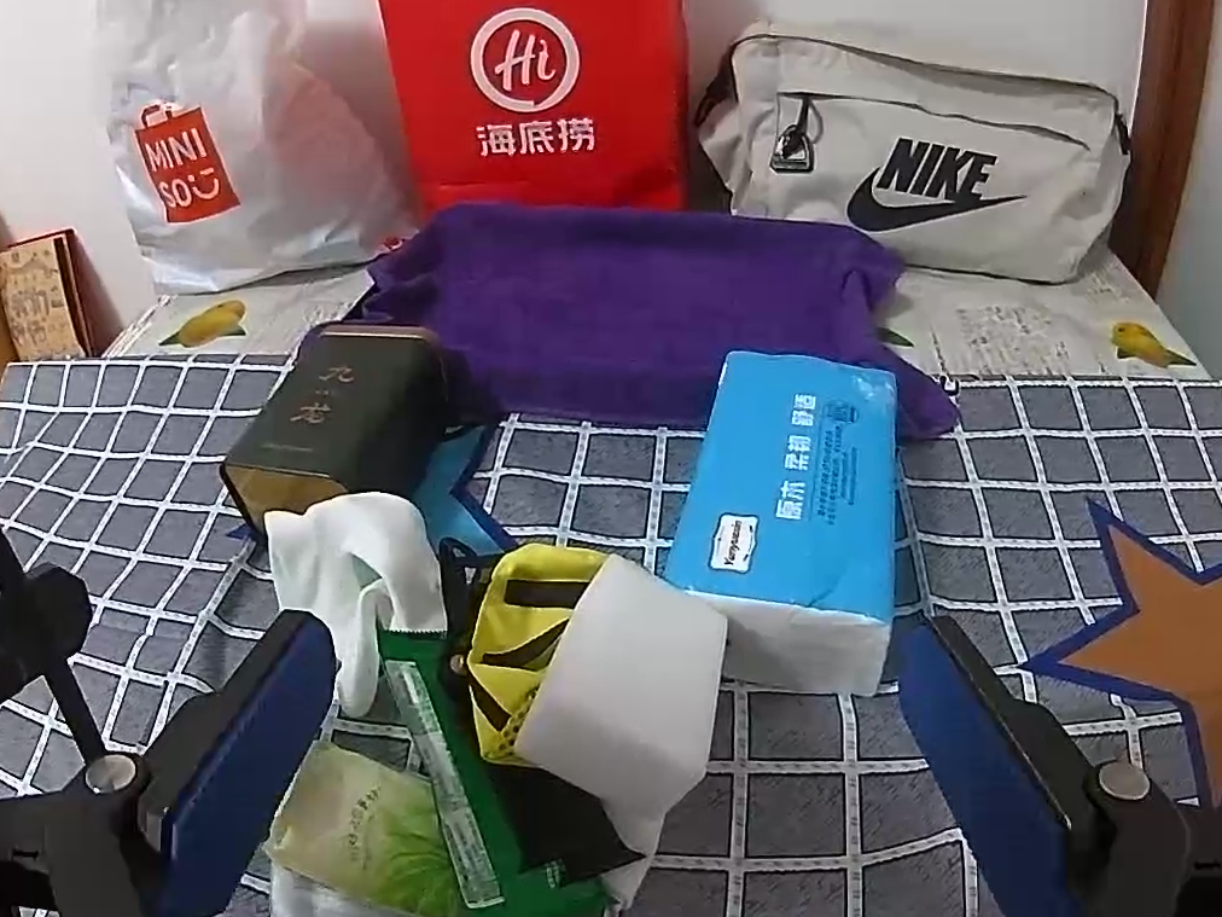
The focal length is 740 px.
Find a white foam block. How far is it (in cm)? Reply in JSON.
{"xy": [624, 684], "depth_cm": 21.7}
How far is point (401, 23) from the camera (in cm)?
50.7
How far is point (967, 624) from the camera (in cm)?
29.2
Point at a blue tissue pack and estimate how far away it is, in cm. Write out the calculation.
Location: (786, 498)
Edges: (682, 511), (892, 531)
Span in pixels = √((892 − 682)² + (531 − 511)²) = 211 px
Real span ≈ 8.4 cm
Distance from the camera = focal length × real span ÷ span in pixels = 740 × 8.4 ÷ 211 = 29.5 cm
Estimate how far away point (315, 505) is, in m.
0.303
